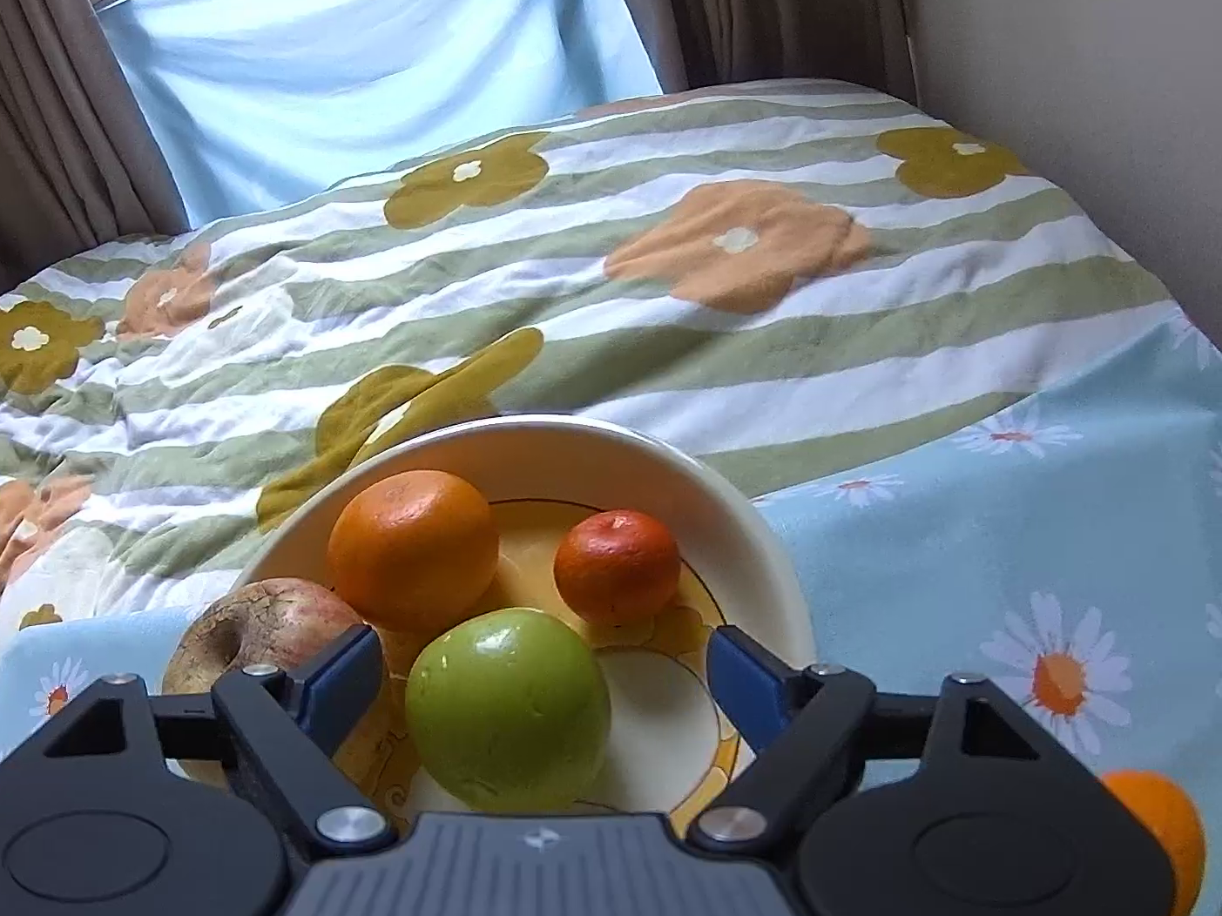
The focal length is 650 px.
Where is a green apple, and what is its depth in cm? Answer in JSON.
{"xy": [509, 715], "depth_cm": 13.3}
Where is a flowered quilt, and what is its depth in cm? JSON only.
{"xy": [793, 282], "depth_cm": 58.1}
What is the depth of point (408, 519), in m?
0.20
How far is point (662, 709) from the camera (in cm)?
18.4
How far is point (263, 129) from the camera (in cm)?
123.2
